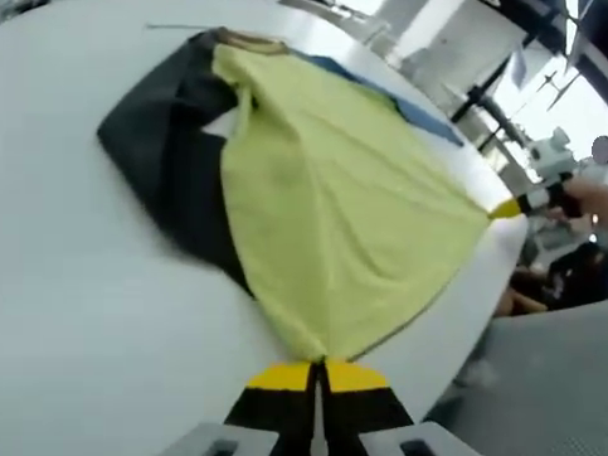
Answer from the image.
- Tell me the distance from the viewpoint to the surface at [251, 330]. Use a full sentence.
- The surface at [251, 330] sits 11.9 cm from the camera.
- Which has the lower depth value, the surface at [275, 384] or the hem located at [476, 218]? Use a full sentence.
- Of the surface at [275, 384] and the hem located at [476, 218], nearest the camera position is the surface at [275, 384].
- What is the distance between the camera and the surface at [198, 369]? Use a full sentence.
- The depth at the surface at [198, 369] is 9.8 cm.
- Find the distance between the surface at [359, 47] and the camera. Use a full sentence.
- The camera sees the surface at [359, 47] at a depth of 72.8 cm.
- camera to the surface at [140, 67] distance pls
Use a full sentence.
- The distance from the camera to the surface at [140, 67] is 20.5 cm.
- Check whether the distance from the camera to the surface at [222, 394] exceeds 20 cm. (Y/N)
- N
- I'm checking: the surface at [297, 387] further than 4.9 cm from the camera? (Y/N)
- Y
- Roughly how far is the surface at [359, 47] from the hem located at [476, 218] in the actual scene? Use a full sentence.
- The real-world distance between the surface at [359, 47] and the hem located at [476, 218] is approximately 72.0 cm.
